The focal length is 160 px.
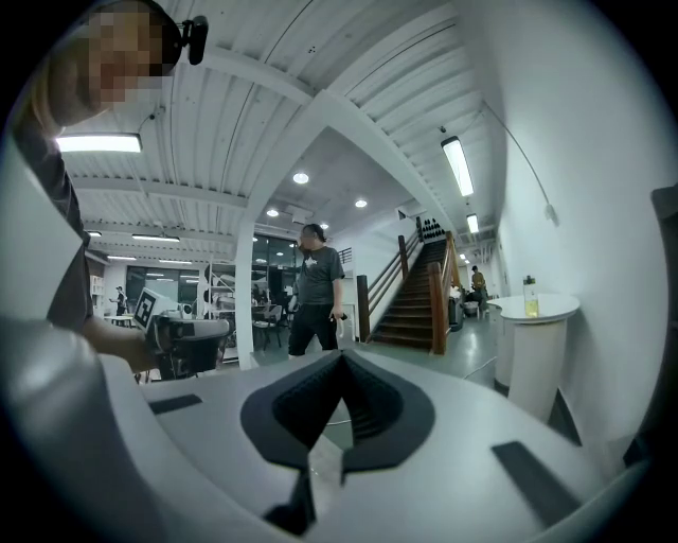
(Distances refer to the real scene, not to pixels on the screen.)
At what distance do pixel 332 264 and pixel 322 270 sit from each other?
0.098 m

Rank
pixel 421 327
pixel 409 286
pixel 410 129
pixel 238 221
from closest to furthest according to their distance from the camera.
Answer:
pixel 410 129 < pixel 421 327 < pixel 238 221 < pixel 409 286

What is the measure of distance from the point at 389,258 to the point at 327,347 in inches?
126.41

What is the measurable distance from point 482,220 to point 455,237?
948 mm

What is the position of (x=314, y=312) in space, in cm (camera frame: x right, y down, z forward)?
(-24.2, 33.8, 133.5)

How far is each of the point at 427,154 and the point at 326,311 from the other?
88.12 inches

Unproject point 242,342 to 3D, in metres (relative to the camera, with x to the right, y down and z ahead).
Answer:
(-1.724, 1.188, 2.365)

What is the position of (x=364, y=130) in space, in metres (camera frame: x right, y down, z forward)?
(0.206, -1.300, 1.175)

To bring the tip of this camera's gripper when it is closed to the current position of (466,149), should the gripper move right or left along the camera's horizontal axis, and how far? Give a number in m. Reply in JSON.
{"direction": "right", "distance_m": 1.572}

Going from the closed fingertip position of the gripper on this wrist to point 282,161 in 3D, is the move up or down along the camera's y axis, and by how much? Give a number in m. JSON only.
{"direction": "up", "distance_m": 1.254}

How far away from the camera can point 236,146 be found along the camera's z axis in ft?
4.441

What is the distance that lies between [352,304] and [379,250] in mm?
1517

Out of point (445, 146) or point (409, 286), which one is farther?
point (409, 286)

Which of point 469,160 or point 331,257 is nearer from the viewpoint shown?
point 331,257

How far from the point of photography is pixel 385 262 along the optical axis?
3872mm

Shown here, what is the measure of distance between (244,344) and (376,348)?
7.496 feet

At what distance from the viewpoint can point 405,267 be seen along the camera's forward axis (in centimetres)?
439.2

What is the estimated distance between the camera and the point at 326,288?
136.3cm

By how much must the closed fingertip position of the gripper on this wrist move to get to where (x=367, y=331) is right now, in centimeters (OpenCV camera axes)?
(47.2, 105.0, 278.9)

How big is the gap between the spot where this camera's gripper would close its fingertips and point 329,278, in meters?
1.280

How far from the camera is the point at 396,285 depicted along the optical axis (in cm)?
402.6

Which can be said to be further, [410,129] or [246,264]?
[246,264]

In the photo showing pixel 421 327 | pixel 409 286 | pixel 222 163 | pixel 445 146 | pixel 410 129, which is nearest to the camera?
pixel 445 146

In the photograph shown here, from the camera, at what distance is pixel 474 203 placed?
8.514 feet

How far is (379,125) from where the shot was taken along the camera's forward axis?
129.6cm

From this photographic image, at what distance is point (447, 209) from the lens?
2.972 m

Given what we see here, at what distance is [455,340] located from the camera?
2301 millimetres
